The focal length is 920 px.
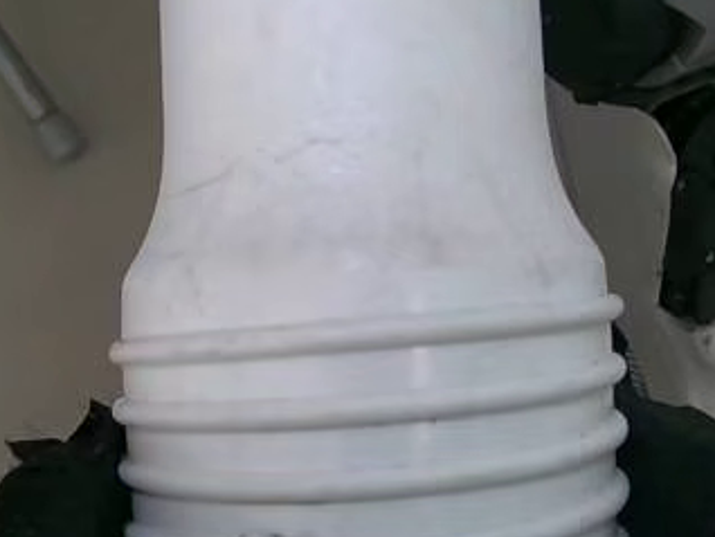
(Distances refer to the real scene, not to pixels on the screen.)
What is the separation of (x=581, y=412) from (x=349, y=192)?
0.028m

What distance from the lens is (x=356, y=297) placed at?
7.7cm

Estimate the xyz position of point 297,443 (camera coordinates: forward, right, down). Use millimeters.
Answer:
(75, -5, 15)

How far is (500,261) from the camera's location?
0.264 ft

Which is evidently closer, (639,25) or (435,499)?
(435,499)

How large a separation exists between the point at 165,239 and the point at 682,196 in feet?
1.028

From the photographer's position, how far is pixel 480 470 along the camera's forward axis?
0.074 m

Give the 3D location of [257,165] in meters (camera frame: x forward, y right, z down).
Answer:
(0.083, -0.009, -0.009)

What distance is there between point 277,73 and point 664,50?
26.1 centimetres

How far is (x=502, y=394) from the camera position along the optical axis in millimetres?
76

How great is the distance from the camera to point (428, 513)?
74 mm

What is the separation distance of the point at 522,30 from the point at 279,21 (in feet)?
0.079

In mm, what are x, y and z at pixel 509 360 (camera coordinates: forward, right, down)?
(78, 13, 8)

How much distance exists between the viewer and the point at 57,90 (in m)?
0.670

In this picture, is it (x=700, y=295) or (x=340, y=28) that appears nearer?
(x=340, y=28)

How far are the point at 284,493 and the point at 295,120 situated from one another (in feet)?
0.108

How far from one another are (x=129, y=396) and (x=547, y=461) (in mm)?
39

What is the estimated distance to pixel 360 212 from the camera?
0.080 m

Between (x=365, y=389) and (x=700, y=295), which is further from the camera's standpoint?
(x=700, y=295)

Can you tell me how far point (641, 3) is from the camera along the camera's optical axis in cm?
30.2

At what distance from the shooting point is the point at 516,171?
0.283 ft
